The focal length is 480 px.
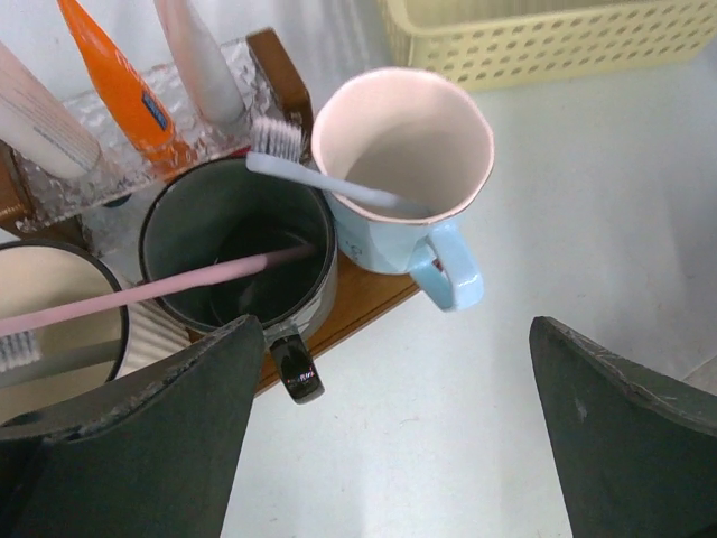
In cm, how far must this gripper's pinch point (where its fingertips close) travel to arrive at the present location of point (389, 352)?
18.3

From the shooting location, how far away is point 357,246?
0.256 m

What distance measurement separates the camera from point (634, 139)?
38.0cm

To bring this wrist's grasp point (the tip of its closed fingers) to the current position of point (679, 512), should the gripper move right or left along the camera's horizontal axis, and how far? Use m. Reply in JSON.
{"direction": "right", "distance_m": 0.036}

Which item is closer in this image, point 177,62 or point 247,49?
point 177,62

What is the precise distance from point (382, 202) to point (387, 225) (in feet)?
0.103

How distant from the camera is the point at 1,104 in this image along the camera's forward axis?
234 millimetres

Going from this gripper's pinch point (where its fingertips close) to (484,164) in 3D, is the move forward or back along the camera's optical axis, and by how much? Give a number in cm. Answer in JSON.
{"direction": "forward", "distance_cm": 6.9}

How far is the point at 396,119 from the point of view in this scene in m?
0.252

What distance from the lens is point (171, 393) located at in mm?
95

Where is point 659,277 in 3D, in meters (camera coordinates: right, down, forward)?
(0.227, 0.006, 0.343)

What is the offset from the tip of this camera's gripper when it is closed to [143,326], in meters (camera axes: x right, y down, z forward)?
(-0.108, 0.007, 0.078)

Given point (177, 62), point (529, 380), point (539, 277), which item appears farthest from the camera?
point (539, 277)

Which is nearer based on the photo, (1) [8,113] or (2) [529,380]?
(1) [8,113]

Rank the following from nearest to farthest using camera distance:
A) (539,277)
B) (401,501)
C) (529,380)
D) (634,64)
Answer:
(401,501) → (529,380) → (539,277) → (634,64)

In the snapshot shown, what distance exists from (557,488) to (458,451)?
68 millimetres

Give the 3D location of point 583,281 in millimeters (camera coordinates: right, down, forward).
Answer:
(166, 9, 342)

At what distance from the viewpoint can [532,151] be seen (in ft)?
1.233

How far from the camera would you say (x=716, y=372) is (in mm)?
320

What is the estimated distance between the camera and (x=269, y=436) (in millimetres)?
312

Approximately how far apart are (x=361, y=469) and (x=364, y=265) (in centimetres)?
13.0

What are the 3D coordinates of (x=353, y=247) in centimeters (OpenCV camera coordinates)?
(-0.2, -1.2, 26.2)

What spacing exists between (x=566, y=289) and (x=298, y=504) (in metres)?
0.233

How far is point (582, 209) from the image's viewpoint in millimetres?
360

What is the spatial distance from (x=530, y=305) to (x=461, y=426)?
0.324 ft

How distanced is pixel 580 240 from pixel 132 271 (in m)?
0.323
